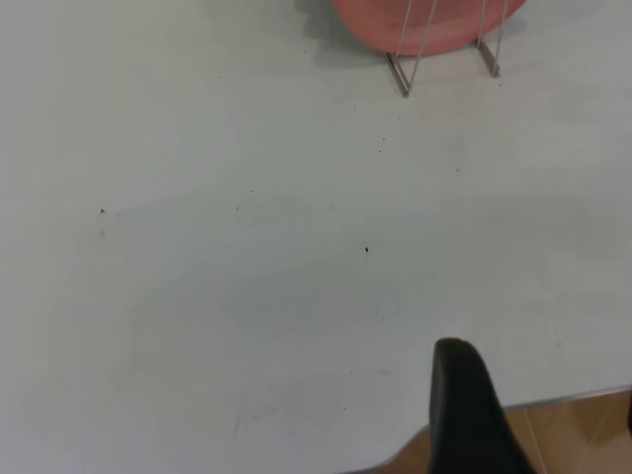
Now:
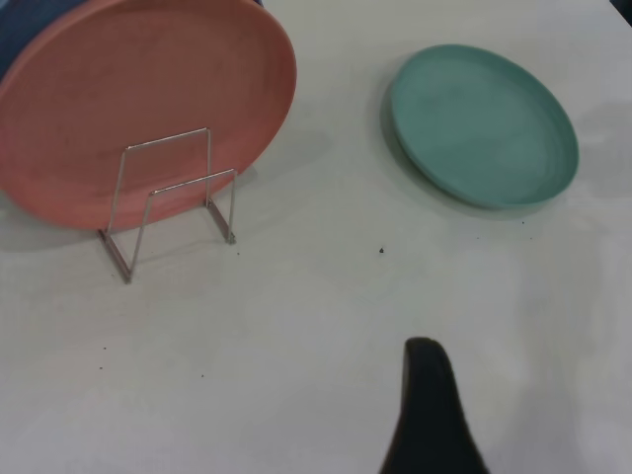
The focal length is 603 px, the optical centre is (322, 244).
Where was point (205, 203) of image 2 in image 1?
[477, 44]
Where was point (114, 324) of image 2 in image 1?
[392, 124]
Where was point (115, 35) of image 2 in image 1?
out of view
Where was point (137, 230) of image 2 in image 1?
[417, 61]
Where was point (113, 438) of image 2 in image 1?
[383, 199]
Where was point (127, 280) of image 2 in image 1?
[406, 95]
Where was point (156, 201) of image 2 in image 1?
[436, 36]
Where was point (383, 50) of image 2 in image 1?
out of view
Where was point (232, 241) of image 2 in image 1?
[496, 74]
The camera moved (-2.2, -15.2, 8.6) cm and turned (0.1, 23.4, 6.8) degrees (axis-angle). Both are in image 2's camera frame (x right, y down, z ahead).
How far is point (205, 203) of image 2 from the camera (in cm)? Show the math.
Same point in image 1: (477, 44)
Lens distortion: small
Without the rotation = (477, 44) rotated by (-0.1, -23.4, -6.8) degrees = (203, 45)
Parallax in y = 45 - 203 = -158 px
Pixels from centre = 45 - 244 = -199 px
Depth = (focal length * move down - pixels from centre * move ahead) / parallax = (603 * (-15.2) - (-199) * 8.6) / (-158) = (-9165.6 - (-1711.4)) / (-158) = -7454.2 / (-158) = 47.2 cm
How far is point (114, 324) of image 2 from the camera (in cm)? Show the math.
Same point in image 1: (392, 124)
Lens distortion: small
Without the rotation = (392, 124) rotated by (-0.1, -23.4, -6.8) degrees = (125, 127)
Parallax in y = 127 - 324 = -197 px
Pixels from centre = 127 - 244 = -117 px
Depth = (focal length * move down - pixels from centre * move ahead) / parallax = (603 * (-15.2) - (-117) * 8.6) / (-197) = (-9165.6 - (-1006.2)) / (-197) = -8159.4 / (-197) = 41.4 cm
